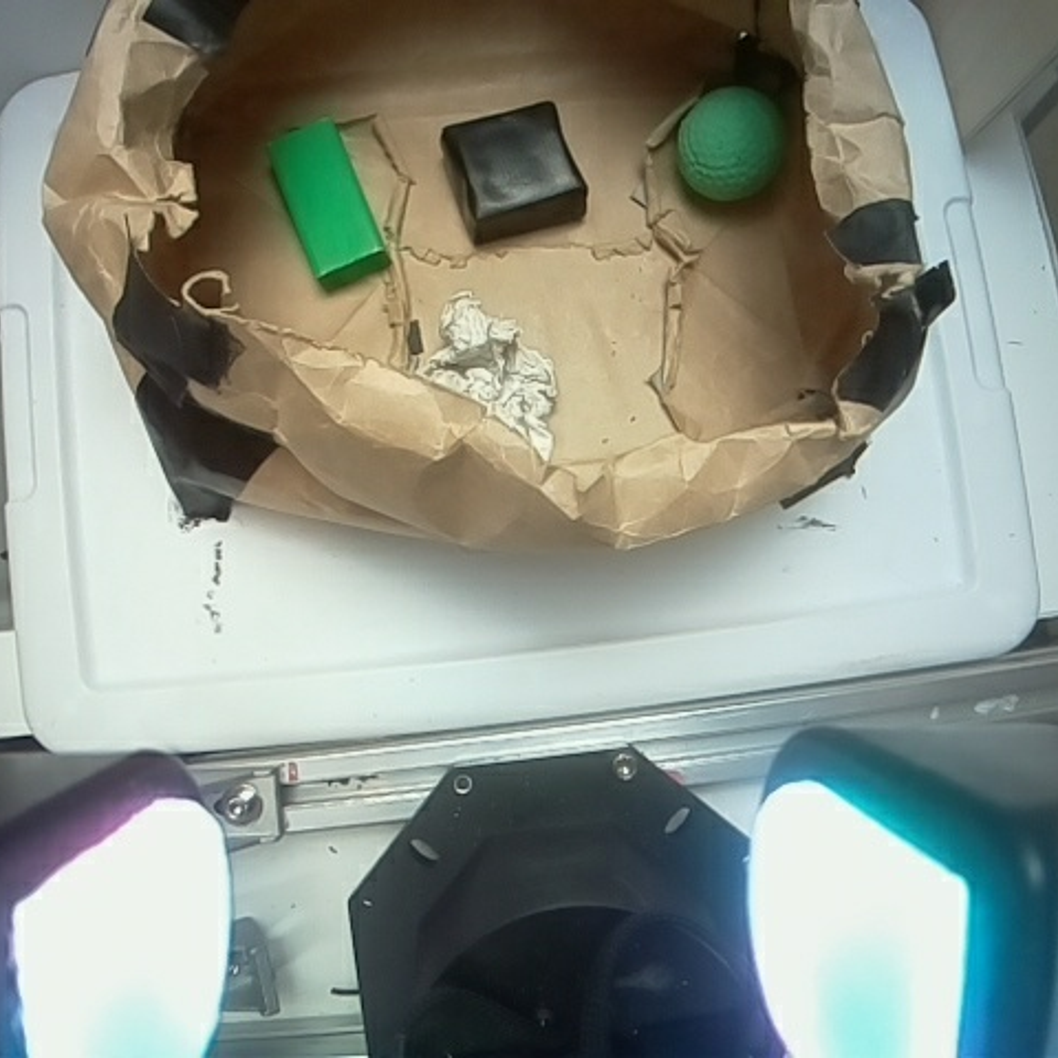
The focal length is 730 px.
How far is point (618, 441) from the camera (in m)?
0.285
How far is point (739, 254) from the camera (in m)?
0.285
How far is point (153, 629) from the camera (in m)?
0.293
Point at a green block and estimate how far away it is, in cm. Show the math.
Location: (327, 201)
Opposite edges: (291, 218), (362, 190)
Apparent size = √((362 - 291)² + (218 - 190)²) = 76 px
True size ≈ 3.1 cm
Depth = focal length · true size / apparent size = 730 · 3.1 / 76 = 29.8 cm
